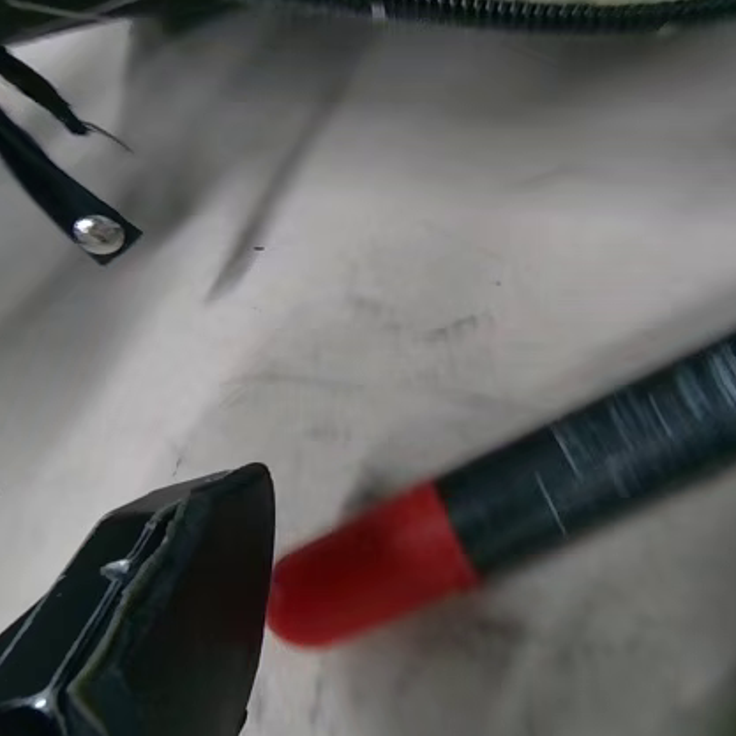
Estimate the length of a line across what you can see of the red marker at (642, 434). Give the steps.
Actual span ~ 1.7 cm
Edge pixels: (621, 389), (669, 489)
Apparent span = sqrt((669 - 621)**2 + (489 - 389)**2) = 111 px
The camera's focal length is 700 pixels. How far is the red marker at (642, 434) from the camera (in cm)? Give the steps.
Distance = focal length * actual span / apparent span = 700 * 1.7 / 111 = 10.7 cm
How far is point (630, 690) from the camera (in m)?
0.098
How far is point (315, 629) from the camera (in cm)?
10.6
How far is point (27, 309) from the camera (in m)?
0.157
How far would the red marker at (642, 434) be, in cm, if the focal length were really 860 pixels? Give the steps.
Distance = focal length * actual span / apparent span = 860 * 1.7 / 111 = 13.2 cm
